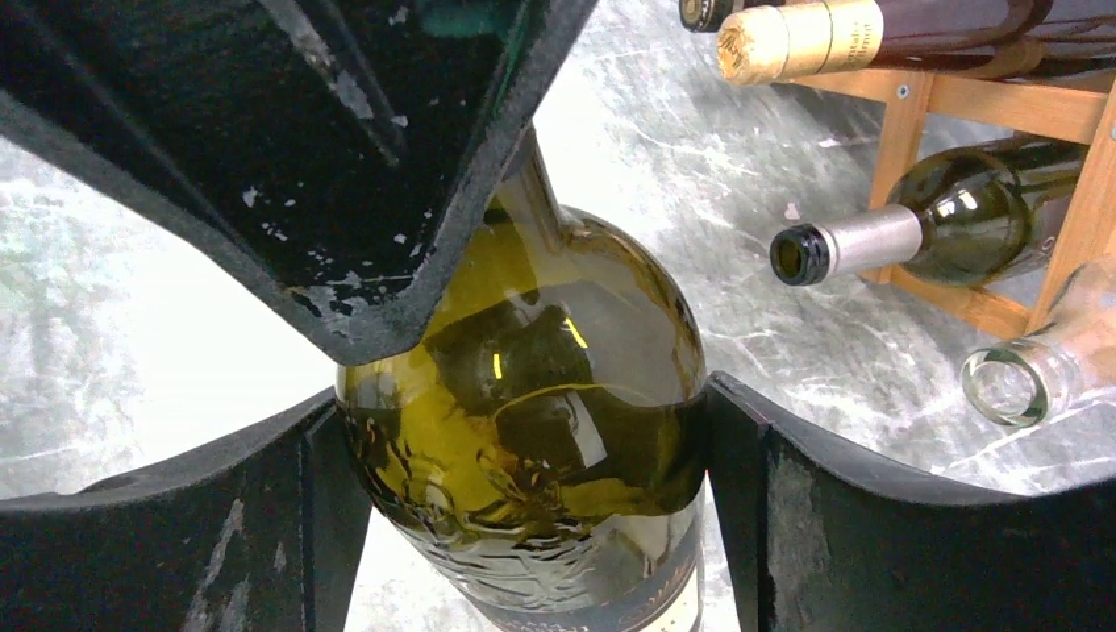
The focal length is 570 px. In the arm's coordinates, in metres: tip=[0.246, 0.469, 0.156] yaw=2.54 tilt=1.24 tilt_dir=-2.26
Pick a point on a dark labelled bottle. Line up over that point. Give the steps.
Dark labelled bottle: at (528, 424)
Where the gripper would land: (546, 385)
Gap right in the picture ≈ -0.012 m
Gap up in the picture ≈ -0.019 m
Picture right, in the arm's axes = (cos(yaw), sin(yaw)) = (cos(2.54), sin(2.54)) = (-0.824, 0.566)
Picture up, in the arm's axes = (-sin(yaw), cos(yaw)) = (-0.566, -0.824)
Move = gap right · picture right + gap up · picture up = -0.012 · (-0.824, 0.566) + (-0.019) · (-0.566, -0.824) = (0.021, 0.009) m
New position = tip + move = (0.246, 0.469) + (0.021, 0.009) = (0.267, 0.478) m
Distance to move = √(0.021² + 0.009²) = 0.023 m
Lined up before moving (within 0.02 m)? 0.023 ≥ 0.02, so no
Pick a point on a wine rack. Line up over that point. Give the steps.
Wine rack: at (1064, 111)
Where the gripper would land: (546, 385)
Gap right in the picture ≈ 0.236 m
Gap up in the picture ≈ 0.139 m
Picture right, in the arm's axes = (cos(yaw), sin(yaw)) = (cos(2.54), sin(2.54)) = (-0.824, 0.566)
Picture up, in the arm's axes = (-sin(yaw), cos(yaw)) = (-0.566, -0.824)
Move = gap right · picture right + gap up · picture up = 0.236 · (-0.824, 0.566) + 0.139 · (-0.566, -0.824) = (-0.273, 0.019) m
New position = tip + move = (0.246, 0.469) + (-0.273, 0.019) = (-0.027, 0.488) m
Distance to move = √((-0.273)² + 0.019²) = 0.274 m
Lined up before moving (within 0.02 m)? 0.274 ≥ 0.02, so no
